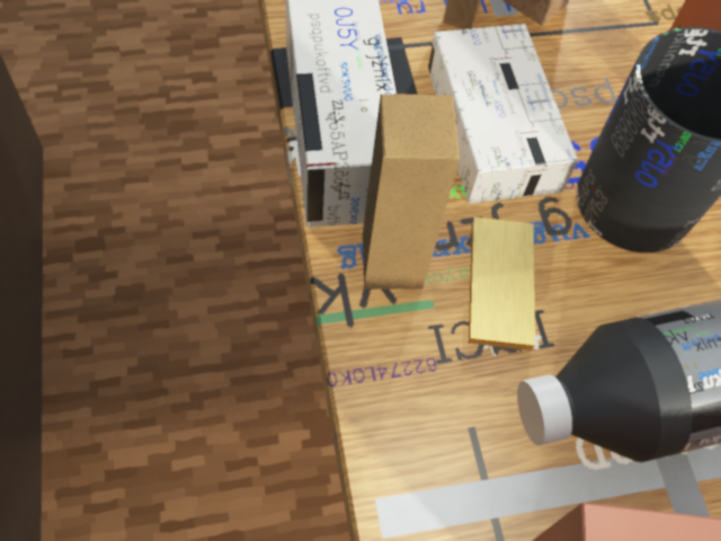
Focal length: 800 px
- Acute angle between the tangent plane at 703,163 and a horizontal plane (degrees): 90
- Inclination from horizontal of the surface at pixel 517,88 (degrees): 0
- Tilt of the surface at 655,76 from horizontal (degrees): 90
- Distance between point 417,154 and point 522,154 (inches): 5.1
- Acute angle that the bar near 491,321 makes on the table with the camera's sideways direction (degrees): 85
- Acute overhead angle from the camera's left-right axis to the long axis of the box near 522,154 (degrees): 79
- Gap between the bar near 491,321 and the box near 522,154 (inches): 0.5
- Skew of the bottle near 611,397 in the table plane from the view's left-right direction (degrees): 14
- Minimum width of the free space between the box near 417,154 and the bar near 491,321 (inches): 1.0
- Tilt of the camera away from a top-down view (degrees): 29
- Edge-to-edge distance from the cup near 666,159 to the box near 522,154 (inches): 0.3
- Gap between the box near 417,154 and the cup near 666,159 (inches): 3.7
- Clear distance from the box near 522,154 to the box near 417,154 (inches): 1.4
